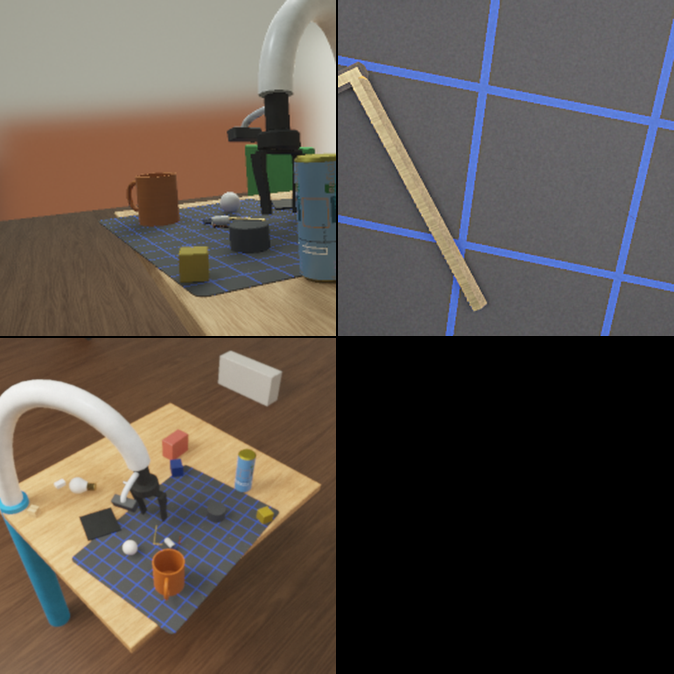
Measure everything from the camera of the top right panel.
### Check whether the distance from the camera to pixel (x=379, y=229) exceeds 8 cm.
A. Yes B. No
A

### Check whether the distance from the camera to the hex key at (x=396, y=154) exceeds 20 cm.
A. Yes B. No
B

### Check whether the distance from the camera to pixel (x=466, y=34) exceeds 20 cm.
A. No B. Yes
A

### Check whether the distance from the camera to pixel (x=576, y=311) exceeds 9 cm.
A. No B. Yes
B

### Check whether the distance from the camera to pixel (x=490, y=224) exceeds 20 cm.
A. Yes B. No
B

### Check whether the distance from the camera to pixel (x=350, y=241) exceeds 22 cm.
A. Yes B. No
B

